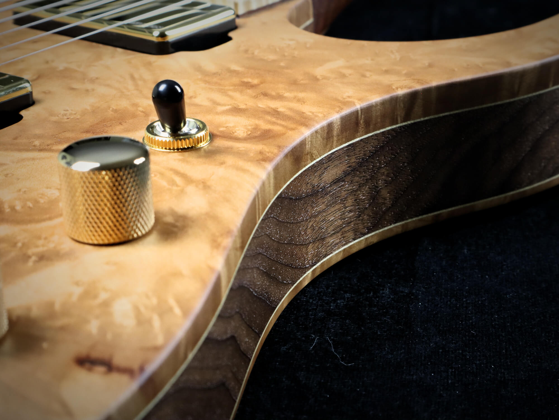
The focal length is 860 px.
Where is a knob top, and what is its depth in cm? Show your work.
Location: (102, 153)
Opposite edges: (58, 157), (147, 151)
Apparent size = √((147 − 58)² + (157 − 151)²) = 89 px
True size ≈ 1.8 cm
Distance from the camera = focal length × true size / apparent size = 860 × 1.8 / 89 = 17.4 cm
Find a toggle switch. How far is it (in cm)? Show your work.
Location: (173, 121)
Opposite edges: (158, 82), (185, 150)
Apparent size = √((185 − 158)² + (150 − 82)²) = 73 px
True size ≈ 1.8 cm
Distance from the camera = focal length × true size / apparent size = 860 × 1.8 / 73 = 21.2 cm
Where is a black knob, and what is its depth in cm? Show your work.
Location: (169, 105)
Opposite edges: (164, 80), (175, 132)
Apparent size = √((175 − 164)² + (132 − 80)²) = 53 px
True size ≈ 1.3 cm
Distance from the camera = focal length × true size / apparent size = 860 × 1.3 / 53 = 21.1 cm
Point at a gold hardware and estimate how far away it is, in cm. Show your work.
Location: (106, 190)
Opposite edges: (100, 136), (111, 242)
Apparent size = √((111 − 100)² + (242 − 136)²) = 107 px
True size ≈ 2.1 cm
Distance from the camera = focal length × true size / apparent size = 860 × 2.1 / 107 = 16.9 cm
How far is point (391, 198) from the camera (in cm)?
27.1
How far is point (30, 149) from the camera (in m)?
0.216
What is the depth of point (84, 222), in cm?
17.4
